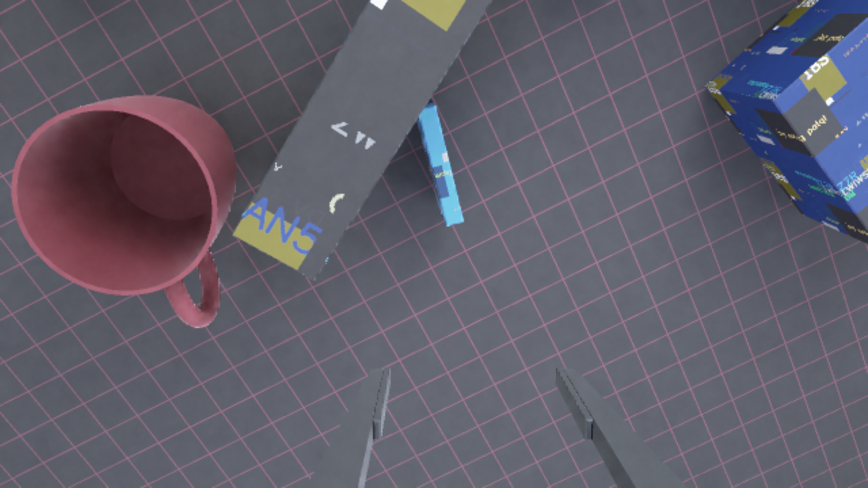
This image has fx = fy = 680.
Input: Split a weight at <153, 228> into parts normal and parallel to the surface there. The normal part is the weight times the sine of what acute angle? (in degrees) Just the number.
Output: 10
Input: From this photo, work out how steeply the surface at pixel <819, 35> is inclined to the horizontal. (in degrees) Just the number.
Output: 90
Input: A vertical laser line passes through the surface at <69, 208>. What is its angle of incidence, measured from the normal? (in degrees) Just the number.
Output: 86
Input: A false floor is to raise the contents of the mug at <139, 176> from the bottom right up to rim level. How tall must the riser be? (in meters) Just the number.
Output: 0.093
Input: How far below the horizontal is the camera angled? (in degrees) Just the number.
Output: 71
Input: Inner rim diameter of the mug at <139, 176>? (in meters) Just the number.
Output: 0.085
